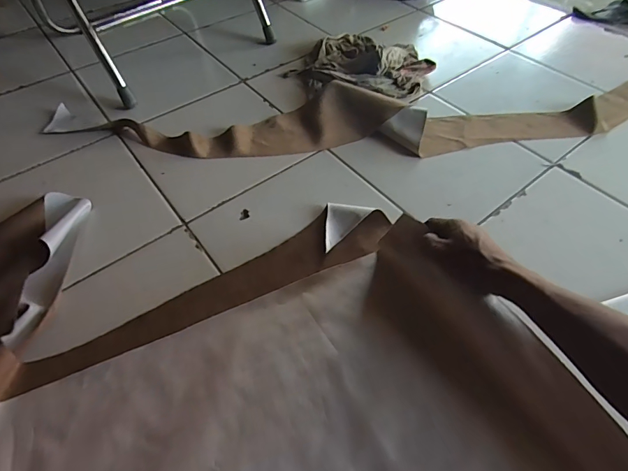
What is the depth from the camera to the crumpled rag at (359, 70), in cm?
91.6
